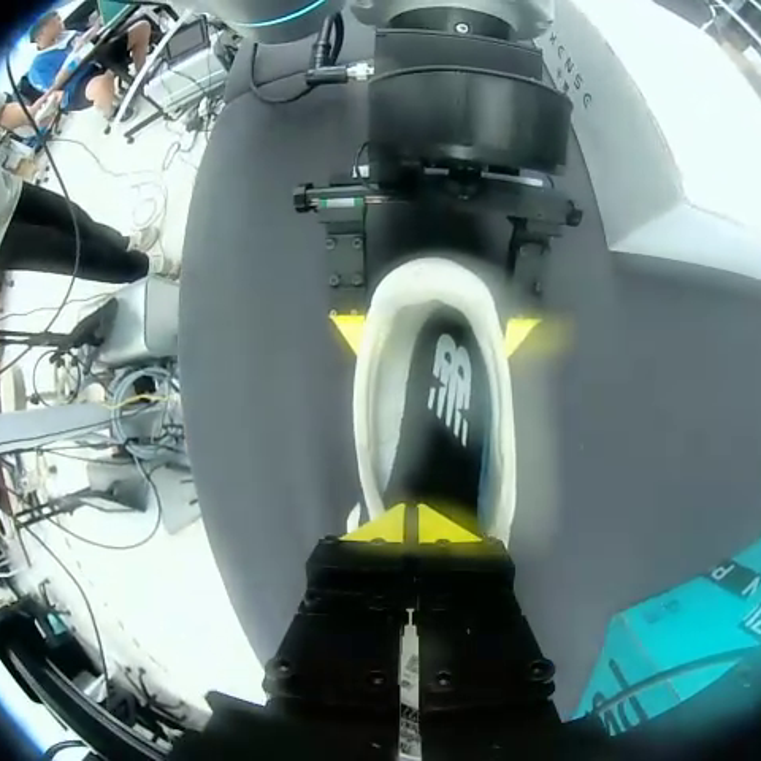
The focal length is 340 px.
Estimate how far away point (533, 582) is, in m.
0.237
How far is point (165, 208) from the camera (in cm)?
101.0
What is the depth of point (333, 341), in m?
0.235
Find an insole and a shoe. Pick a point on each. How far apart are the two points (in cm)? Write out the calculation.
Insole: pixel (446, 416), depth ≈ 19.4 cm
Shoe: pixel (432, 387), depth ≈ 19.6 cm
Difference across the image ≈ 1.8 cm
Depth difference = 19.6 - 19.4 = 0.2 cm
Straight-line distance = √(difference across the image² + depth difference²) = √(1.8² + 0.2²) = 1.8 cm
